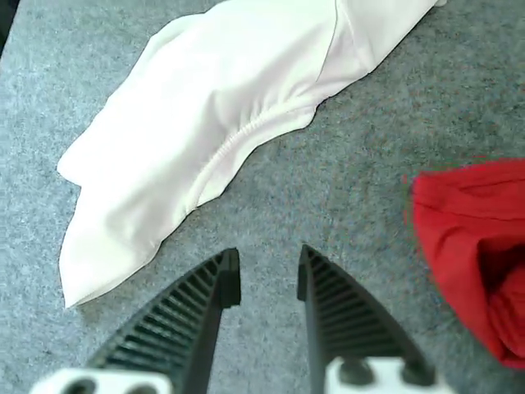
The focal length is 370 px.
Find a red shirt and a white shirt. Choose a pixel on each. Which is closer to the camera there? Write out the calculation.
Red shirt: at (477, 245), depth ~ 24.4 cm
White shirt: at (221, 107), depth ~ 28.1 cm
Comparison: 24.4 < 28.1
Closer: red shirt
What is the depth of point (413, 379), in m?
0.075
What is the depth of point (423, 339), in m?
0.272
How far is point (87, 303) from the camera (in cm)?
32.8
